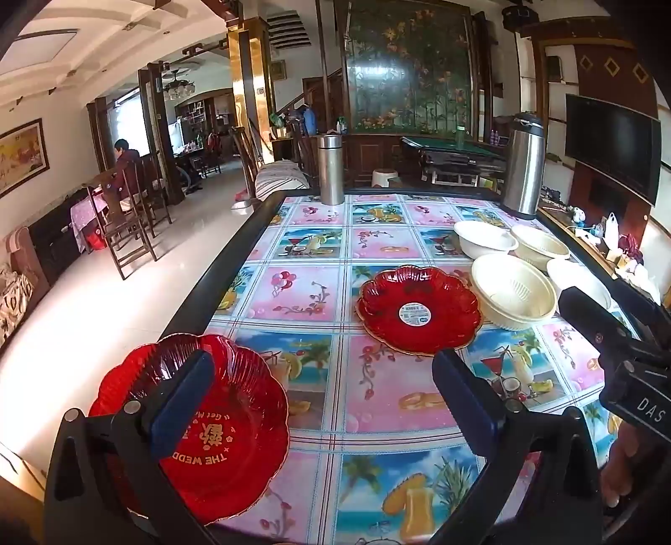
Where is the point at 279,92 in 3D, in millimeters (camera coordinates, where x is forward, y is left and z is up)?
(4211, 865, 3664)

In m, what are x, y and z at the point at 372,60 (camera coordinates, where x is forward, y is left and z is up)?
(2.429, -0.637, 2.750)

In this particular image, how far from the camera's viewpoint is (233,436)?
203mm

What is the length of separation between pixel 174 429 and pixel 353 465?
0.612 ft

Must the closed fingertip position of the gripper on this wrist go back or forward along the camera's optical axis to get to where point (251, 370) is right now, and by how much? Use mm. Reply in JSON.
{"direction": "forward", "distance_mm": 111}

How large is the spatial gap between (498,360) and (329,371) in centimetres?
21.5

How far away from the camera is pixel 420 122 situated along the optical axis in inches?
112.09

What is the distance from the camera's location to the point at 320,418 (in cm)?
23.3

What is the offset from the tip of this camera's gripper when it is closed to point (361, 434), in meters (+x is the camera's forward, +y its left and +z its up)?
(0.082, -0.038, -0.119)

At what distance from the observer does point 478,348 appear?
0.280m

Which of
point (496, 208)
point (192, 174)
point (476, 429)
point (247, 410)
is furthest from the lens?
point (192, 174)

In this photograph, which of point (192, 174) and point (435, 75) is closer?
point (435, 75)

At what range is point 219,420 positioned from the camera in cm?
21.8

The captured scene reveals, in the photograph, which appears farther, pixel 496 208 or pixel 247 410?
pixel 496 208

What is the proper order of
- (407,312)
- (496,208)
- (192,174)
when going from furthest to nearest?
(192,174)
(496,208)
(407,312)

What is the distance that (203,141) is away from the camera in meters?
4.967

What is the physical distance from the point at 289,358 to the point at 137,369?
0.187 metres

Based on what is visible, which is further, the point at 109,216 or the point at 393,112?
the point at 393,112

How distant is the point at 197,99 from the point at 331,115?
3647 millimetres

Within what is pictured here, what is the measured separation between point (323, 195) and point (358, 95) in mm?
2944

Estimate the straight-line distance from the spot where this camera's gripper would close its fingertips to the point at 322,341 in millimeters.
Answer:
203

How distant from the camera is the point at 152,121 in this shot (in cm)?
287.8

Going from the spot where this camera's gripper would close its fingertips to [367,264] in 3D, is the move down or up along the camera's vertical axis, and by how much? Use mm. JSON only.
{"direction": "up", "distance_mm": 54}

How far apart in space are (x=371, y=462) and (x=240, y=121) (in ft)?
11.806

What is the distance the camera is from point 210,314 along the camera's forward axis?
0.393m

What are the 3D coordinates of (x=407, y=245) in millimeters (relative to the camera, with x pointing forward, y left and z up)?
(529, -182, 63)

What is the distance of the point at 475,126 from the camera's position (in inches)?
108.15
